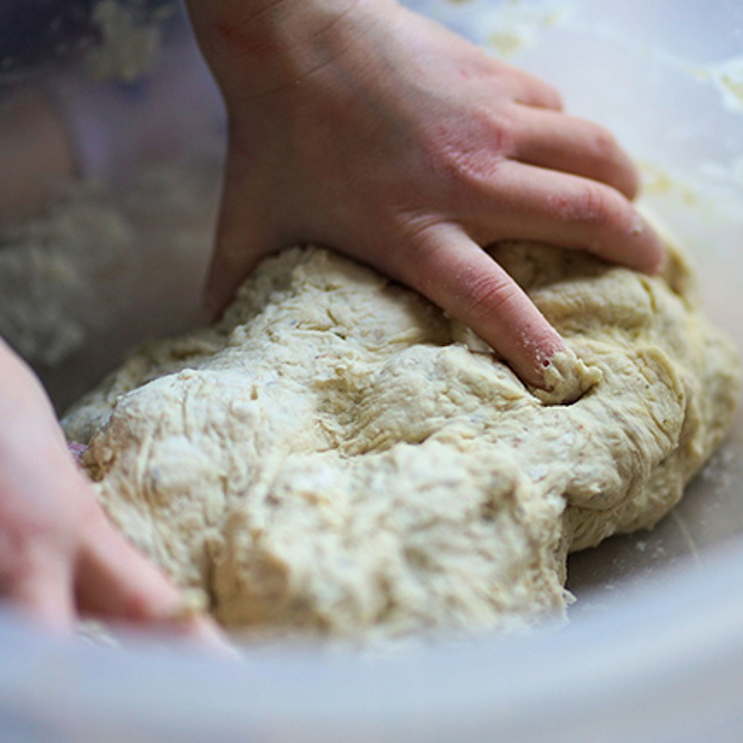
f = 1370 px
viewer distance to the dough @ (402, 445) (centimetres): 43.9
